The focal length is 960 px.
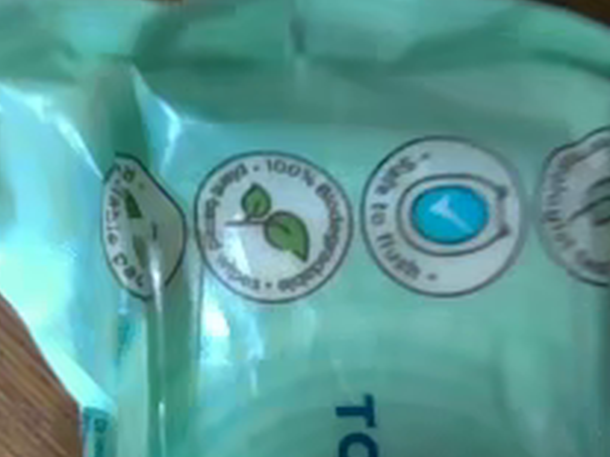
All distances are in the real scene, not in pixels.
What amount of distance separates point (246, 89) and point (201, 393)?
0.093 ft

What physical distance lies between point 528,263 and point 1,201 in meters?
0.050

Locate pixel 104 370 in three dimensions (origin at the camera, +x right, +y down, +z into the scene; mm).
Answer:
(-19, 14, 95)

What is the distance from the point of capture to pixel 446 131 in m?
0.086

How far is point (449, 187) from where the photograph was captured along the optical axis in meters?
0.085

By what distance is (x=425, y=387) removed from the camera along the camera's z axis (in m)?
0.087

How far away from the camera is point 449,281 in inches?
3.38

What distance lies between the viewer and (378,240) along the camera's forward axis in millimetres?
86

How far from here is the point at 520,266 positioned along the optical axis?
85mm

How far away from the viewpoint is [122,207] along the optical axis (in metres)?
0.090

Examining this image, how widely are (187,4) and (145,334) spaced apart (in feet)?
0.103

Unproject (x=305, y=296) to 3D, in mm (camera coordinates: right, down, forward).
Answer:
(0, 6, 87)

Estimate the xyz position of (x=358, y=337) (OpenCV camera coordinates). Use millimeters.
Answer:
(5, 10, 87)

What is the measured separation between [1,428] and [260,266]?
2.03 inches

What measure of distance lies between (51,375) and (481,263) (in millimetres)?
60

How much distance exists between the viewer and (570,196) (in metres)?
0.086

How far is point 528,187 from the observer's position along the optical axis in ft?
0.280
